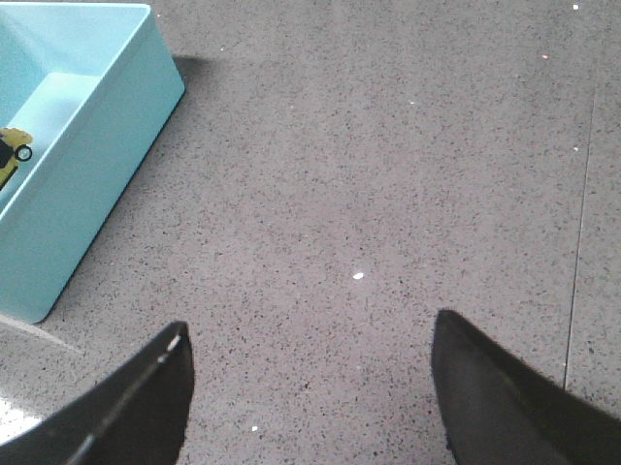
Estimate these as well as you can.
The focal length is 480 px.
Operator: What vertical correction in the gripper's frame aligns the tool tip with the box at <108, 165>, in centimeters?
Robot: Go 4.1 cm down.
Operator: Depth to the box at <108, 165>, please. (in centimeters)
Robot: It's roughly 46.3 cm from the lens.
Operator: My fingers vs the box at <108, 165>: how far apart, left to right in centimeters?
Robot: That's 19.8 cm left.
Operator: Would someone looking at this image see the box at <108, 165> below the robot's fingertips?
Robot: No.
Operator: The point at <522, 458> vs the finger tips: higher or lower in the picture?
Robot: The point at <522, 458> is lower in the picture.
